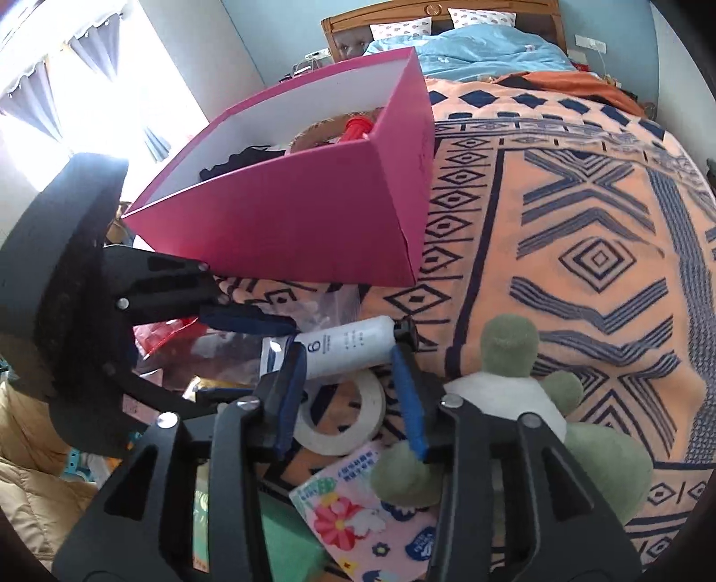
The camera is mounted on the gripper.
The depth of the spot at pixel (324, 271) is 7.6in.
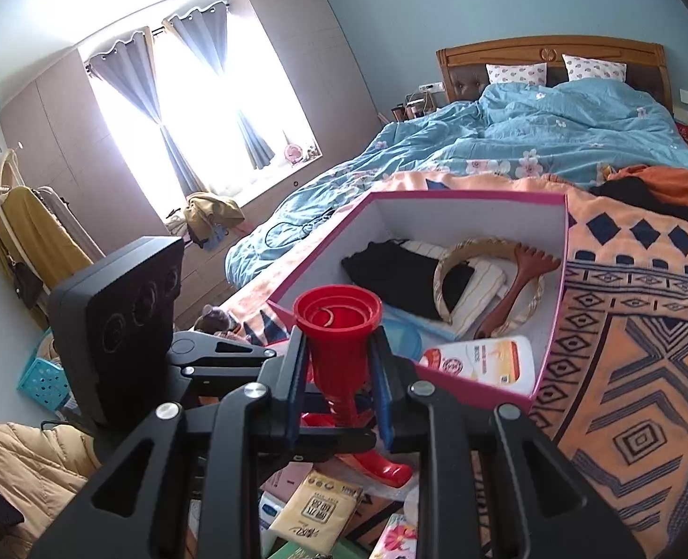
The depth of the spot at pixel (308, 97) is 84.0in.
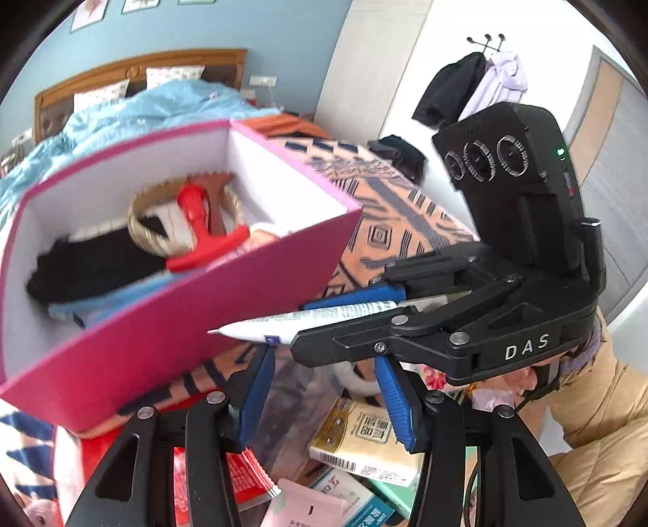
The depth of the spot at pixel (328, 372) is 7.9in.
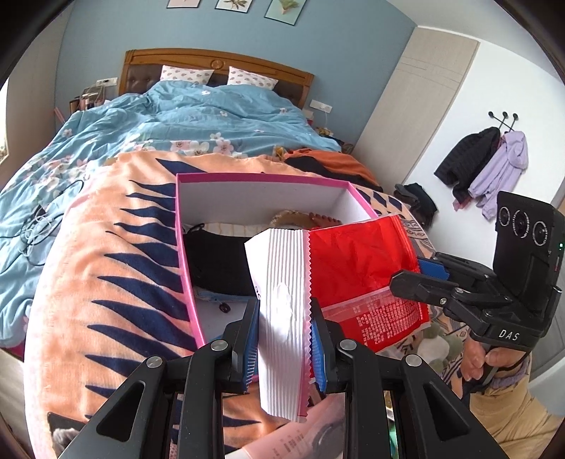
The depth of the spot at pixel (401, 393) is 2.3in.
